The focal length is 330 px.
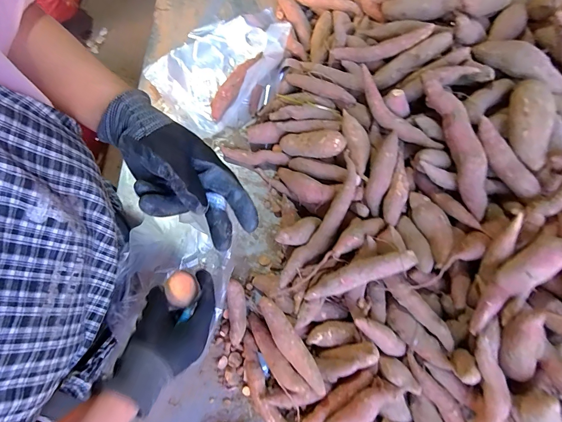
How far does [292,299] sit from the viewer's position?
1.626 ft

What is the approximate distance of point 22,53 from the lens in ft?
0.95

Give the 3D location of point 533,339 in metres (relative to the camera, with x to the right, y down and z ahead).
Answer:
(0.269, 0.138, 0.391)

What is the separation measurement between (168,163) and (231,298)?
27.3cm

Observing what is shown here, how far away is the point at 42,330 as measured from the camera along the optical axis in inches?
9.70

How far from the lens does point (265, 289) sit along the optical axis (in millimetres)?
507

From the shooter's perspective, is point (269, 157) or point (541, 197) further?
point (269, 157)

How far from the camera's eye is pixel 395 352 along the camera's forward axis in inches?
18.22

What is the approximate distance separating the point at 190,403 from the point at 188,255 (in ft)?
0.70

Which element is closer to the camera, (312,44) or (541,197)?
(541,197)

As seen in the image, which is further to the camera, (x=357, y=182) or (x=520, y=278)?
(x=357, y=182)

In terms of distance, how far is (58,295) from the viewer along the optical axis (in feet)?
0.86

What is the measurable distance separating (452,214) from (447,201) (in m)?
0.02

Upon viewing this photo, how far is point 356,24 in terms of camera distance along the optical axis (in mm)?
676

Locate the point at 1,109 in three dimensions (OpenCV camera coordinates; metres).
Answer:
(-0.201, -0.073, 0.219)

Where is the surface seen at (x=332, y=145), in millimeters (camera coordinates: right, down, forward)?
(76, -99, 520)

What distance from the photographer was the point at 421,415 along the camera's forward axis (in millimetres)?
466

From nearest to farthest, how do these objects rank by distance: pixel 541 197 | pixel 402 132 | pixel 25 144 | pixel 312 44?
1. pixel 25 144
2. pixel 541 197
3. pixel 402 132
4. pixel 312 44

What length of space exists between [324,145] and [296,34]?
0.30 m

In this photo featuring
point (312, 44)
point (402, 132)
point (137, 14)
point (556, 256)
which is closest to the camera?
point (556, 256)

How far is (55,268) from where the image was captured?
26.1cm

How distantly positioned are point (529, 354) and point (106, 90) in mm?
525

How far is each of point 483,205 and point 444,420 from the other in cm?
28.0
